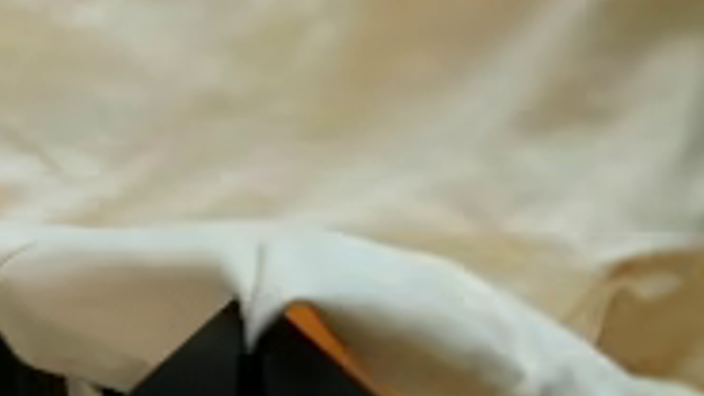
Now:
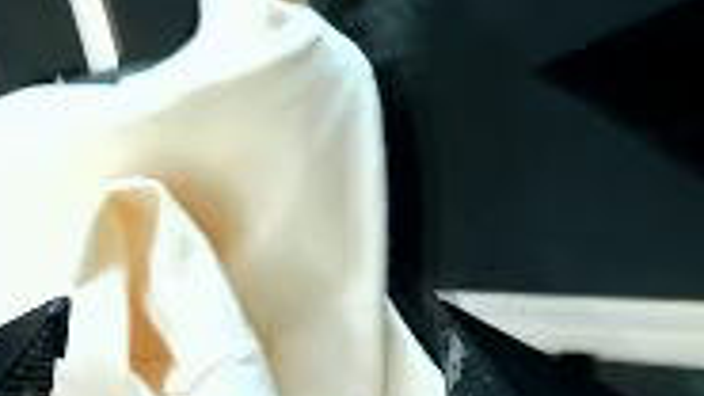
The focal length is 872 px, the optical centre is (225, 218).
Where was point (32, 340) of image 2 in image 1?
on the gripper
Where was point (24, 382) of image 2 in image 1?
on the gripper
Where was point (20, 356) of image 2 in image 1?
on the gripper
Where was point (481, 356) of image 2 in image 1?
on the gripper
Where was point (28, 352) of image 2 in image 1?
on the gripper
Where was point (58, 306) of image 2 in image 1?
on the gripper
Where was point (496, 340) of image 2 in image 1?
on the gripper
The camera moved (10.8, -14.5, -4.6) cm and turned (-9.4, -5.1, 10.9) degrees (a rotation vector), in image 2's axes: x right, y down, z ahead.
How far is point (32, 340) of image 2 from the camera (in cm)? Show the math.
In image 1: it moves with the camera, so can't triangulate
Estimated depth ≈ 14.6 cm
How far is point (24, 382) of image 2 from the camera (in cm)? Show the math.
In image 1: it moves with the camera, so can't triangulate
Estimated depth ≈ 14.4 cm
